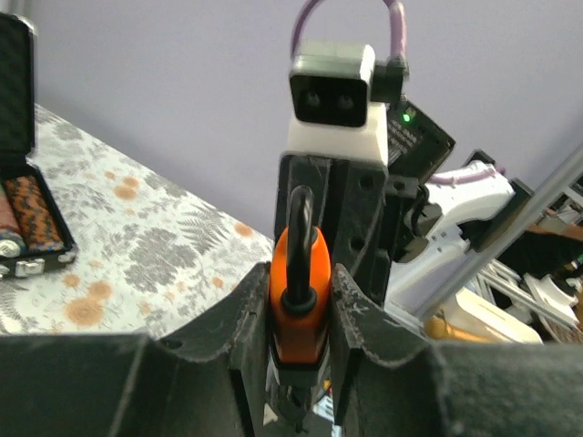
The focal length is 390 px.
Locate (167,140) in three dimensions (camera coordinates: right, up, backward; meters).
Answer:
(-0.262, 0.164, -0.836)

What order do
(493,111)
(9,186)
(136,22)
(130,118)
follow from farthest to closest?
(130,118), (136,22), (493,111), (9,186)

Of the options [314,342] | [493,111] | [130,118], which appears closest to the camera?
[314,342]

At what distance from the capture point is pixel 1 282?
19.56 inches

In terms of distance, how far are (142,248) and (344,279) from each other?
1.946ft

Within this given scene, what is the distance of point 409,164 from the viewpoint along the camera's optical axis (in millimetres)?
280

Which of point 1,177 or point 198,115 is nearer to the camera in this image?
point 1,177

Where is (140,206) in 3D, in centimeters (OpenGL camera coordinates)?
(-27.7, 2.3, -73.0)

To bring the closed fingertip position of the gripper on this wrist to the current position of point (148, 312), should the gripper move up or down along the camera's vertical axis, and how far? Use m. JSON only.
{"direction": "down", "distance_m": 0.115}

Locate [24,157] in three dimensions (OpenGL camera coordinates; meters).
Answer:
(-0.421, 0.095, -0.626)

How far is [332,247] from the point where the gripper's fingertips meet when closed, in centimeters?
5.6

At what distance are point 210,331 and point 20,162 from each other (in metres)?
0.683

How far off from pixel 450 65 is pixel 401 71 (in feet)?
1.785

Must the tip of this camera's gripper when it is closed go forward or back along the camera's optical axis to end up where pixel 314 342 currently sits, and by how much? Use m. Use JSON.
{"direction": "back", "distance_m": 0.029}

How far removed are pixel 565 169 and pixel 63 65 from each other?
0.988 m

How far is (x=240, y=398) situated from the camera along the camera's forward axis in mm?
77

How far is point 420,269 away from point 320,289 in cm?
44.1

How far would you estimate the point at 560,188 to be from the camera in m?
0.691

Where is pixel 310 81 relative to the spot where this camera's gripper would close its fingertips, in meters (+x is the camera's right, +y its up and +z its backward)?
(0.007, 0.089, -0.049)

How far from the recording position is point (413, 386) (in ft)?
0.140

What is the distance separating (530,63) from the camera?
24.93 inches

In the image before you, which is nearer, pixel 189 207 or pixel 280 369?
pixel 280 369

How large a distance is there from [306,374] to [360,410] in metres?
0.066

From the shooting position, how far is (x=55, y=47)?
0.797 meters

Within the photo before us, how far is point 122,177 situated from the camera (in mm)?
771

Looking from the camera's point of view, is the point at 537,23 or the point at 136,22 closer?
the point at 537,23

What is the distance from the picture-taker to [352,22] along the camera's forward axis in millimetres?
664
